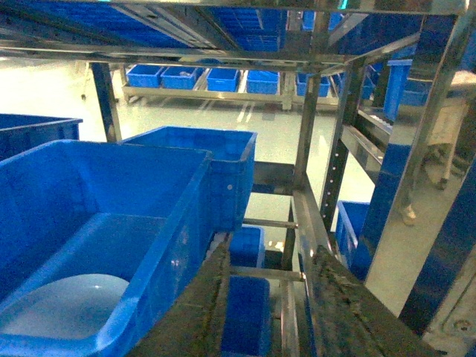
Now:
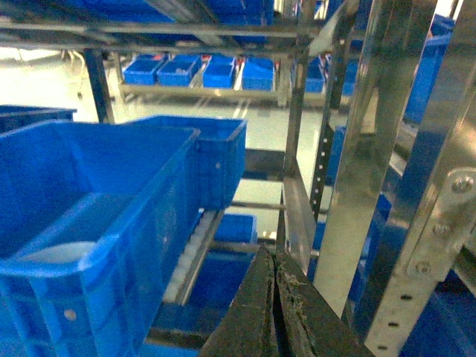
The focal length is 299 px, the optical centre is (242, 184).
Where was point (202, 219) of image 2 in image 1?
[213, 242]
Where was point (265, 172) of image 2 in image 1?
[273, 184]
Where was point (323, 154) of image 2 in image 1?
[334, 168]
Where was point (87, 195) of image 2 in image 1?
[94, 216]
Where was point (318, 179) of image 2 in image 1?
[328, 193]
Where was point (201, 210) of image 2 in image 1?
[212, 232]
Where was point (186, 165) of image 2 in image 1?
[200, 193]
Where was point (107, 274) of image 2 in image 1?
[126, 343]
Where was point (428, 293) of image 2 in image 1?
[466, 350]
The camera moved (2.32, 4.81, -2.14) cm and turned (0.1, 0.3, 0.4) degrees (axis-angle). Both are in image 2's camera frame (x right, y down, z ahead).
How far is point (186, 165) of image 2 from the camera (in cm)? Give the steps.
Match in image 1: (200, 193)
Lens distortion: small
Corrected for the turn = (200, 193) rotated by (-0.1, -0.3, -0.4) degrees = (198, 194)
Parallax in y = 194 - 165 = 29 px
Pixels from centre = 194 - 184 = 10 px
Depth = (focal length * move down - pixels from centre * move ahead) / parallax = (299 * 4.81 - 10 * (-2.14)) / 29 = (1438.19 - (-21.4)) / 29 = 1459.59 / 29 = 50.3 cm
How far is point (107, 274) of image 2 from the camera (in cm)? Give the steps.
Match in image 1: (126, 343)
Lens distortion: small
Corrected for the turn = (126, 343) rotated by (-0.1, -0.3, -0.4) degrees = (125, 345)
Parallax in y = 345 - 274 = 71 px
Pixels from centre = 345 - 184 = 161 px
Depth = (focal length * move down - pixels from centre * move ahead) / parallax = (299 * 4.81 - 161 * (-2.14)) / 71 = (1438.19 - (-344.54)) / 71 = 1782.73 / 71 = 25.1 cm
